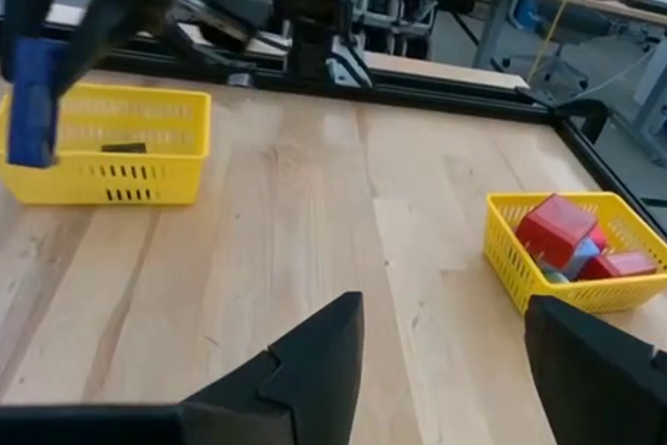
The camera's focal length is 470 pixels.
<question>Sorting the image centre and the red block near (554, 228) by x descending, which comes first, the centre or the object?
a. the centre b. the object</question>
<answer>b</answer>
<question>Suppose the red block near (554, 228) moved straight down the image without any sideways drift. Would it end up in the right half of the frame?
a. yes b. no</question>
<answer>a</answer>
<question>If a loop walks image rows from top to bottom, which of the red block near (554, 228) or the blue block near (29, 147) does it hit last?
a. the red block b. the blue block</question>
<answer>a</answer>
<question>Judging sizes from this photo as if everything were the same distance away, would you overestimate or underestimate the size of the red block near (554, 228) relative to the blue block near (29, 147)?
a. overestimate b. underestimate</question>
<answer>b</answer>
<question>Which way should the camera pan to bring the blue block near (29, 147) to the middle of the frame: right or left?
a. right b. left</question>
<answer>b</answer>
